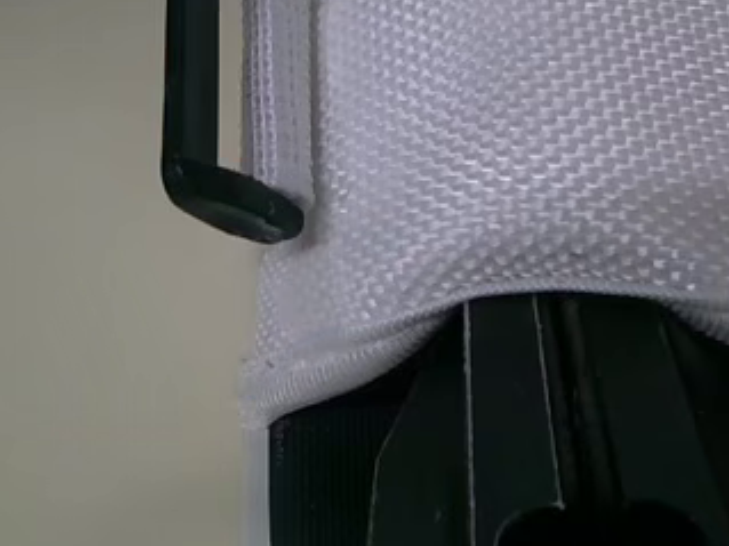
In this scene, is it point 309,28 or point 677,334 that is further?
point 309,28

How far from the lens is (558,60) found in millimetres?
84

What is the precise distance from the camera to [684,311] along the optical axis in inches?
2.98

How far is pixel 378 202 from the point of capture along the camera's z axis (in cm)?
8.9

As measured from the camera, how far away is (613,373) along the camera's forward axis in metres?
0.07

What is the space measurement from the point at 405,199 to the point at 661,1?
0.107ft

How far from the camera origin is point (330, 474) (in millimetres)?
96

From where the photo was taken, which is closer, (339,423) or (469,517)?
(469,517)

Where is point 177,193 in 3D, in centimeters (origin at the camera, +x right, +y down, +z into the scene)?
(-1.7, -0.7, 8.5)

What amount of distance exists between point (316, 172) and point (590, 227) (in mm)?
34

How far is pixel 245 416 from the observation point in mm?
105

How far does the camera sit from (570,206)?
76 millimetres

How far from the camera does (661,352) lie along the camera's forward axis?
6.9 cm

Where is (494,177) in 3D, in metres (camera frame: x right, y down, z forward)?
(0.012, -0.009, 0.080)

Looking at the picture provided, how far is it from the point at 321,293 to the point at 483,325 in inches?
0.94

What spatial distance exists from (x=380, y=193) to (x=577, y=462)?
36 mm

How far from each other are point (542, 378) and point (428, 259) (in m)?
0.02

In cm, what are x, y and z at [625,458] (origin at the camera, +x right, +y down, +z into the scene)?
(1.8, 1.3, 6.2)

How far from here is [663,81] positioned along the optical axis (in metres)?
0.08

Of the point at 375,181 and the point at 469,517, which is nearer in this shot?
the point at 469,517

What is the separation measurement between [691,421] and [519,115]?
3.3 cm
